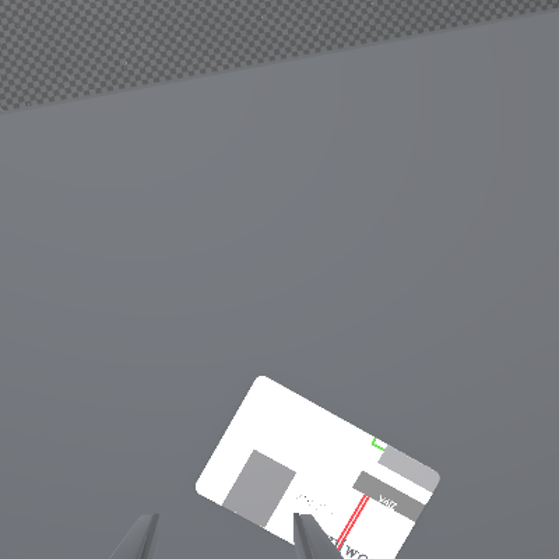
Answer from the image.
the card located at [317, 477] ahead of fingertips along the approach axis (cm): 10.8
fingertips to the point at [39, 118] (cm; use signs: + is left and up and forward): 7.1, 11.5, 10.4
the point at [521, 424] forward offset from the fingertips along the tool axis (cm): 10.9
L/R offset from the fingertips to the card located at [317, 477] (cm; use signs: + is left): -3.7
